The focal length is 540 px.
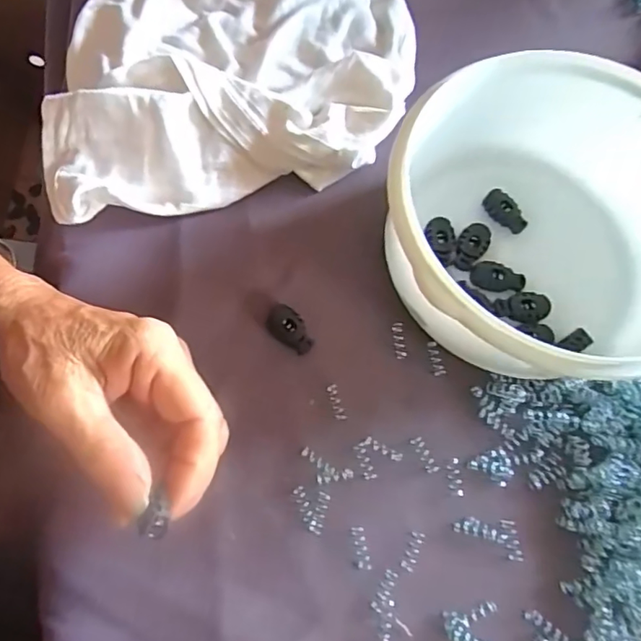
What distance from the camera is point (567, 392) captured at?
29.3cm

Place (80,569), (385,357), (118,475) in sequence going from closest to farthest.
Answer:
(118,475) → (80,569) → (385,357)

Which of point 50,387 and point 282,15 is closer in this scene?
point 50,387

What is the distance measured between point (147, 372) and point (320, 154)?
16.3cm

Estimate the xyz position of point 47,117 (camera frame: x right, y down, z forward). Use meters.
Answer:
(-0.163, -0.121, 0.299)

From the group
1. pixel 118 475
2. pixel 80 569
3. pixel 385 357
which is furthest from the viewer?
pixel 385 357

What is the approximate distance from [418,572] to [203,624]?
0.10 meters

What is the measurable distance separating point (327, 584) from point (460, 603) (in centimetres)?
6.1

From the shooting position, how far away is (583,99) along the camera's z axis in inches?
11.10

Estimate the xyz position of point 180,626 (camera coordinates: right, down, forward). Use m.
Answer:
(-0.065, 0.137, 0.251)

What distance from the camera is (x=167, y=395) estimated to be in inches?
8.70

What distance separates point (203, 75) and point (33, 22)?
558 mm

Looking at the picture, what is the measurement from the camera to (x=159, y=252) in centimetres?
29.8

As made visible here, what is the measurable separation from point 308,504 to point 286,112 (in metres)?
0.21

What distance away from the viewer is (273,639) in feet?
0.84

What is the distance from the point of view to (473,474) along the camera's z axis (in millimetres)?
282

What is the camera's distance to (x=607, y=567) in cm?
26.8

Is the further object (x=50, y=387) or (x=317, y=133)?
(x=317, y=133)

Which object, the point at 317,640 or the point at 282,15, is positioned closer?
the point at 317,640

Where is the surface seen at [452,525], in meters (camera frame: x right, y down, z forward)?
(0.062, 0.098, 0.275)

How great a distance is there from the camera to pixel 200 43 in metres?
0.31

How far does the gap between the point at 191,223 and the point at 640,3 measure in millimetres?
349

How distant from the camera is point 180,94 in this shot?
288 millimetres
